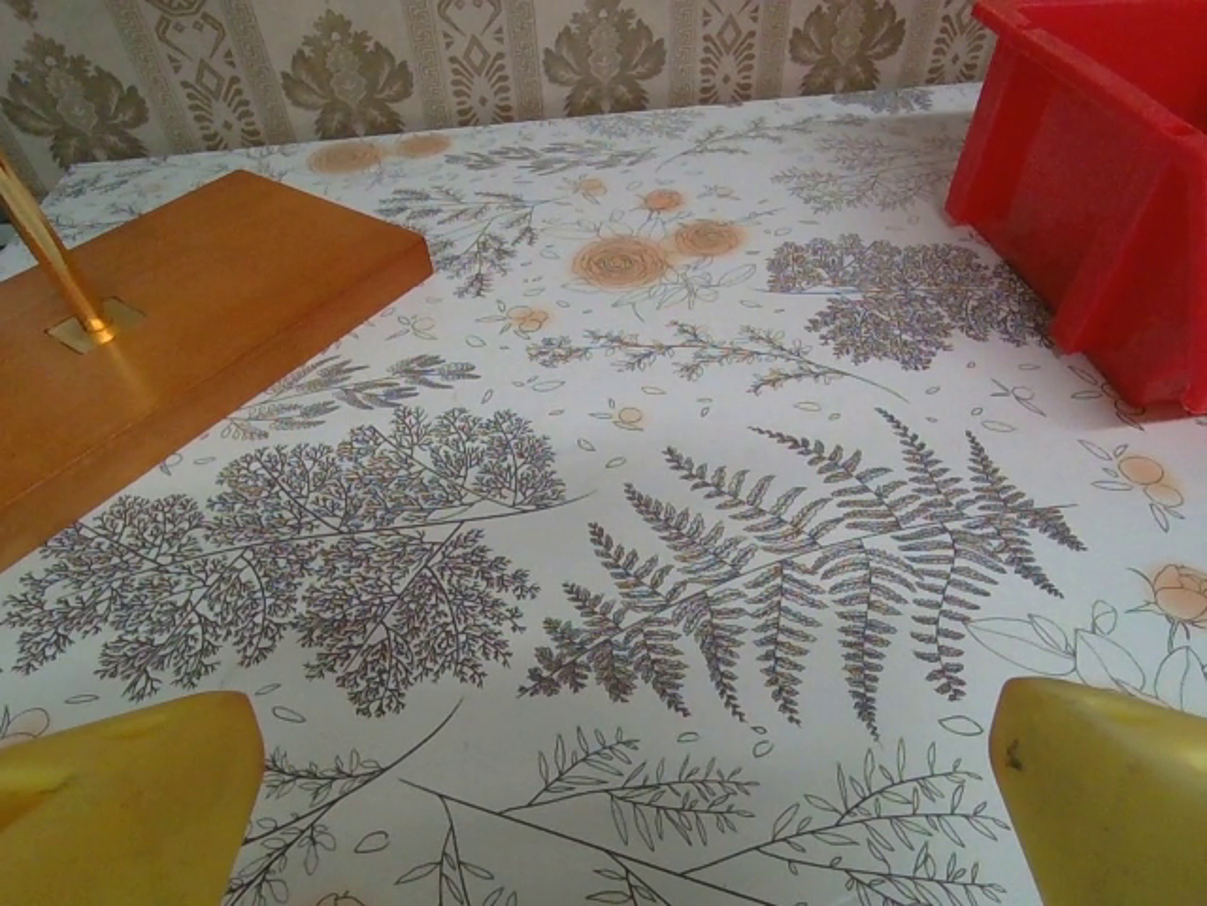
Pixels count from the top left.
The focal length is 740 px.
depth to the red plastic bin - 9.6 in
